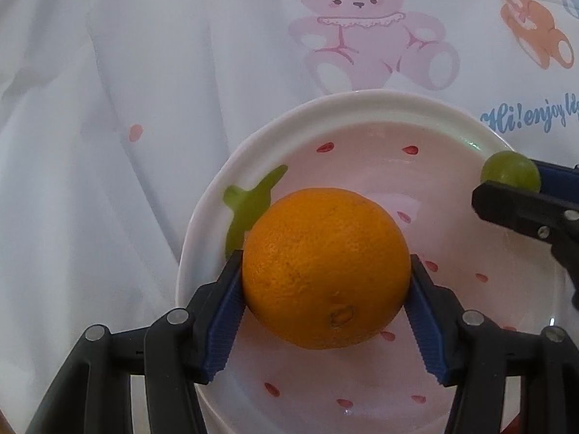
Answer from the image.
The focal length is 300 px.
Compute the norm of the vector from the orange at (326, 267) to the plate at (357, 106). Give it in mm. Answer in a sentence.
Going straight from the orange at (326, 267) to the plate at (357, 106) covers 90 millimeters.
Does the orange at (326, 267) measure less than 23 millimeters from side to side? Reply YES or NO.
NO
checking depth order, the green fruit at (508, 168) or the plate at (357, 106) nearer the camera? Answer in a sentence.
From the camera's viewpoint, the closer of the green fruit at (508, 168) and the plate at (357, 106) is the green fruit.
